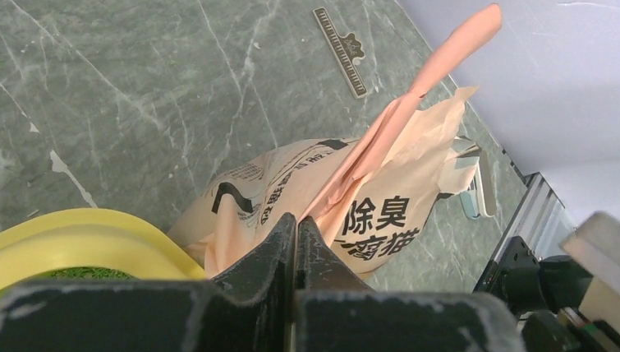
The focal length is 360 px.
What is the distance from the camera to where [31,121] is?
1.006ft

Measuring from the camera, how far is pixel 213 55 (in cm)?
41.9

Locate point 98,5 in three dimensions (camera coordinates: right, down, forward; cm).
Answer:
(-22.1, -17.8, 37.0)

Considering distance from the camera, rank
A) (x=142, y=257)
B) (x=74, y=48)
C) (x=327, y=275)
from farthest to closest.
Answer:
(x=74, y=48) → (x=142, y=257) → (x=327, y=275)

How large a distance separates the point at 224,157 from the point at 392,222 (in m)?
0.23

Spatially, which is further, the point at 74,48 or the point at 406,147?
the point at 74,48

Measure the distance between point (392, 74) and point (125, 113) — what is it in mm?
401

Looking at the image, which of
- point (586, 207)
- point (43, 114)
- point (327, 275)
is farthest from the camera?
point (586, 207)

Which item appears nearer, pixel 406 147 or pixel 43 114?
pixel 406 147

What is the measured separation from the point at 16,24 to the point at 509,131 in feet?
2.52

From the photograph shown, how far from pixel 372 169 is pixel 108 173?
27.5cm

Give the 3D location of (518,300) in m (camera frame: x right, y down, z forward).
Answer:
(0.298, 0.178, 0.496)

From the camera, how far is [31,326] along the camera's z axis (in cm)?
3.2

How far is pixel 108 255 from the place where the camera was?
0.605 feet

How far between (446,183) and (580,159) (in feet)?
2.02

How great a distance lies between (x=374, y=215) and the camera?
20.3 centimetres

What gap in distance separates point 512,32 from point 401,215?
567mm

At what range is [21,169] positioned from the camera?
0.958 ft

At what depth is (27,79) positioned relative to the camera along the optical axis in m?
0.32

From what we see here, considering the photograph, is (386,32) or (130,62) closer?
(130,62)

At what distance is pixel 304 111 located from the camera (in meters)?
0.46

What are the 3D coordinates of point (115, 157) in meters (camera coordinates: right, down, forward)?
(-0.181, -0.017, 0.330)

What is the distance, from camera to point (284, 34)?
0.49m
